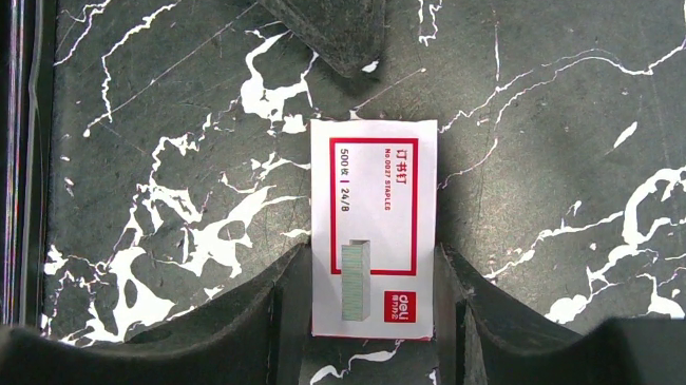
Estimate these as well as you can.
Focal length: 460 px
> How far is the fingertip position from the red-and-white box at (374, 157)?
3.3 cm.
